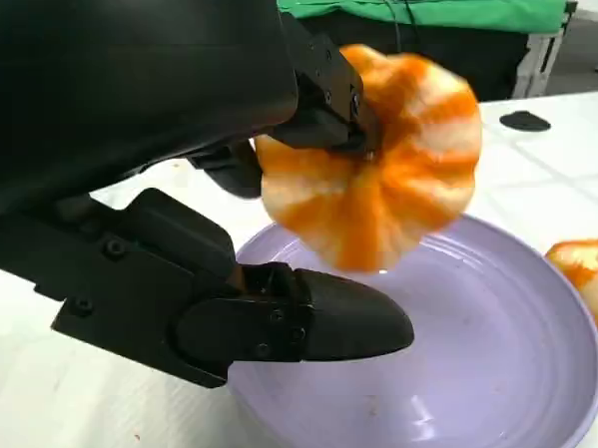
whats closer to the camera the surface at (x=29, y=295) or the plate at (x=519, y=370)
The plate at (x=519, y=370)
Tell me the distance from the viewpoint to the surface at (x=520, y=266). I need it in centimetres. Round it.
Approximately 24 centimetres
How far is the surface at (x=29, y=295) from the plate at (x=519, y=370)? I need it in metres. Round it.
Approximately 0.32 metres
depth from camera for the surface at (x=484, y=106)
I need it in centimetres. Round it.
Approximately 53 centimetres
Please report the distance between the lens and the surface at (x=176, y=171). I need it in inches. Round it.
Approximately 17 inches
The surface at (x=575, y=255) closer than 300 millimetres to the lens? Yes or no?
Yes
